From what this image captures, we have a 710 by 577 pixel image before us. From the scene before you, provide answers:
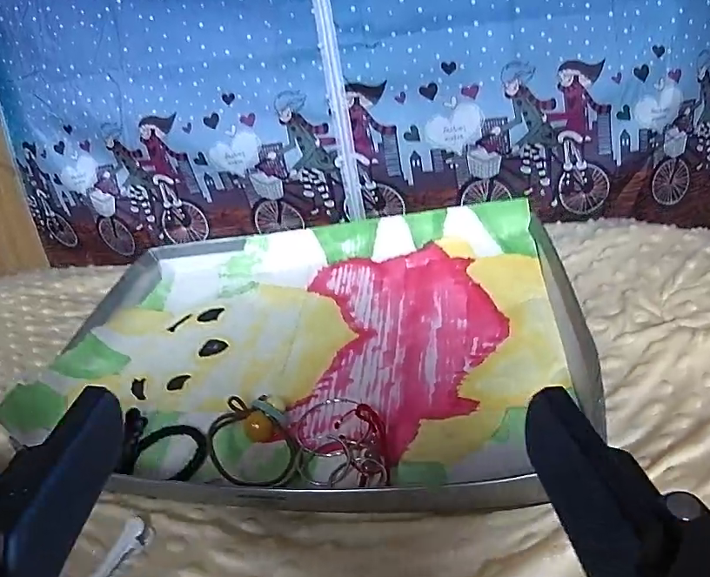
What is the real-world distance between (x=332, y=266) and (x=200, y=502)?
234mm

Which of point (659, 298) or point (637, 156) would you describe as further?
point (637, 156)

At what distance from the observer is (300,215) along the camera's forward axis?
0.935m

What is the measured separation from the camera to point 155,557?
23.3 centimetres

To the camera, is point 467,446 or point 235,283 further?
point 235,283

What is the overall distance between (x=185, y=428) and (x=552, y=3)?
789mm

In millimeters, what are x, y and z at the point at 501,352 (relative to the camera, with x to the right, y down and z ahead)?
(93, 41, 329)

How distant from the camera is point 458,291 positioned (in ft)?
1.284

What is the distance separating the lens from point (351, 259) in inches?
17.24

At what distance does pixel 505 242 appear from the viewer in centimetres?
40.9

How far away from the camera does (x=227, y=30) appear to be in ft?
2.671

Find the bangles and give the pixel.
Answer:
(351, 456)

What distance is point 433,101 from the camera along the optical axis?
2.677 feet

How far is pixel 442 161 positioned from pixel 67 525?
839 mm

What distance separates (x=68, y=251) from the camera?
1.101 metres

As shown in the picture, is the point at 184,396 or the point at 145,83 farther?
the point at 145,83

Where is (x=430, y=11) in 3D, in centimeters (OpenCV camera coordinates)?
(12.5, -43.2, 75.7)

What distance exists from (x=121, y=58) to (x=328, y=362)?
0.803 m

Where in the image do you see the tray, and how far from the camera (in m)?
(333,499), 0.239 m
